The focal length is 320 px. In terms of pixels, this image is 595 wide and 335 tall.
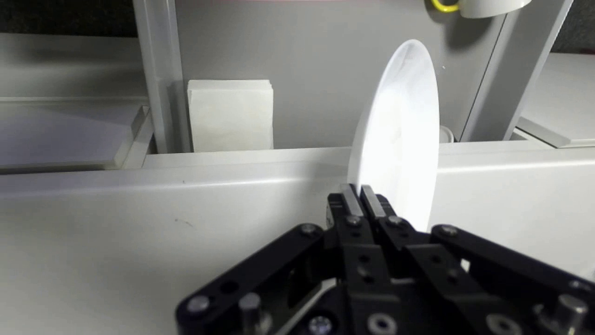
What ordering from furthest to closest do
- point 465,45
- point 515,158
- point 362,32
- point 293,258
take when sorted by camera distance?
point 465,45
point 362,32
point 515,158
point 293,258

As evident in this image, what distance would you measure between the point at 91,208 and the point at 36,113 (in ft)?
0.769

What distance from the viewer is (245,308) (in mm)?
81

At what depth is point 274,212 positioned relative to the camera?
0.330 m

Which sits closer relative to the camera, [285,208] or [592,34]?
[285,208]

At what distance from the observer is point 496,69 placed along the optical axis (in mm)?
523

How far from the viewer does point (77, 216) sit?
11.16 inches

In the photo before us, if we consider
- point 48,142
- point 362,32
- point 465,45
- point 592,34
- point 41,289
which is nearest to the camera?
point 41,289

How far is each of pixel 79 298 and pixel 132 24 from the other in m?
0.938

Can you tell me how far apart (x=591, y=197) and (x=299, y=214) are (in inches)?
16.44

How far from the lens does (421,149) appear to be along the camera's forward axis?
0.846 feet

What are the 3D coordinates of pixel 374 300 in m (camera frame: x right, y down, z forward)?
(0.020, 0.032, 0.076)

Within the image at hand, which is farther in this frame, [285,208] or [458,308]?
[285,208]

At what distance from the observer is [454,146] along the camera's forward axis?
45.1 cm

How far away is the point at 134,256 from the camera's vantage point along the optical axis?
0.319m

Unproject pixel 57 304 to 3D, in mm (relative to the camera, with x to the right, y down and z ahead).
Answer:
(-243, 142, 329)

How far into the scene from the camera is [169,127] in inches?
16.16

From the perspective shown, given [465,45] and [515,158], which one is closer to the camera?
[515,158]

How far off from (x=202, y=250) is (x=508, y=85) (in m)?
0.519

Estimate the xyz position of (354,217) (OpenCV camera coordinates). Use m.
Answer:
(0.025, 0.020, 0.128)

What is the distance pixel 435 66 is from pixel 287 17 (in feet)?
0.826

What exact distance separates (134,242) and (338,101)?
1.118 feet

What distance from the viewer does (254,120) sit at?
43.4cm
